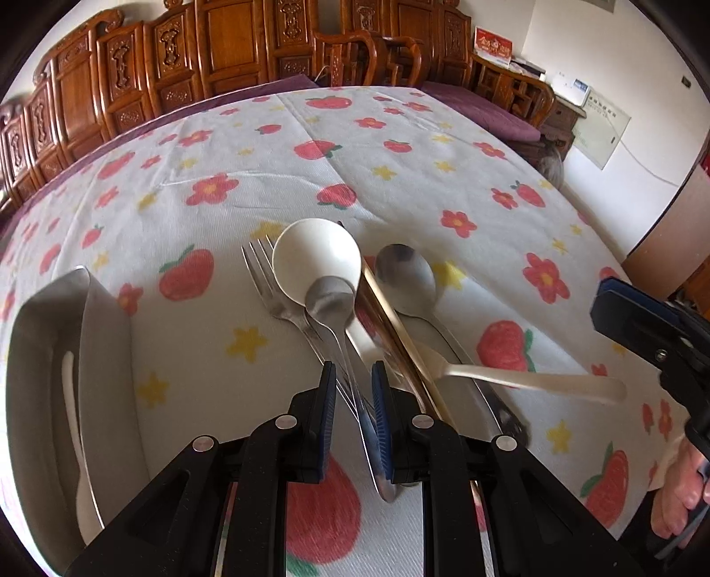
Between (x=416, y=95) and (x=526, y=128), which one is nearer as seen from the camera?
(x=416, y=95)

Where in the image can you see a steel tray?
(102, 329)

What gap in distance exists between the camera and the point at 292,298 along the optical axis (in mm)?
164

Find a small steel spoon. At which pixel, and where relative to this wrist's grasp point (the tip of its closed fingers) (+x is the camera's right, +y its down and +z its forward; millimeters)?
(331, 300), offset (-14, -36, 33)

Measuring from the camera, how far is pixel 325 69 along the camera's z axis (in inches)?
28.12

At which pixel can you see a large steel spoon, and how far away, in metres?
(406, 278), 0.175 metres

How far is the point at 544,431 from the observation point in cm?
13.5

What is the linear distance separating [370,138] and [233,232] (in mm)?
214

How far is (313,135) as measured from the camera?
29.4cm

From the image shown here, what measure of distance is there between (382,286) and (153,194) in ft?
0.90

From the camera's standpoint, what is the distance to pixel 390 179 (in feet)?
0.82

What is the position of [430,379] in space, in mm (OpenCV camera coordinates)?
(42, 43, 144)

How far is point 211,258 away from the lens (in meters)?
0.18

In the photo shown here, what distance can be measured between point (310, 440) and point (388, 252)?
131mm

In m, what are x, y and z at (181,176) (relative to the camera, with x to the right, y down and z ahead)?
(-0.197, -0.143, 0.242)

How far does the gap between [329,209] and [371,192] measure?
0.05 meters

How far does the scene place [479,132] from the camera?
36.7cm

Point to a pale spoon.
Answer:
(524,380)

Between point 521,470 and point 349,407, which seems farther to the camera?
point 349,407

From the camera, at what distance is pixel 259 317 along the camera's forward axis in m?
0.17

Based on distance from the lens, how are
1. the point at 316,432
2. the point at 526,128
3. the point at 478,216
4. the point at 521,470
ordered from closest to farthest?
the point at 521,470, the point at 316,432, the point at 478,216, the point at 526,128

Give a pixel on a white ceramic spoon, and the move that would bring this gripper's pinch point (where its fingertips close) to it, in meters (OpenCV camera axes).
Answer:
(317, 262), offset (-0.023, -0.060, 0.043)

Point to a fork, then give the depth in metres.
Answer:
[262, 271], 0.182 metres
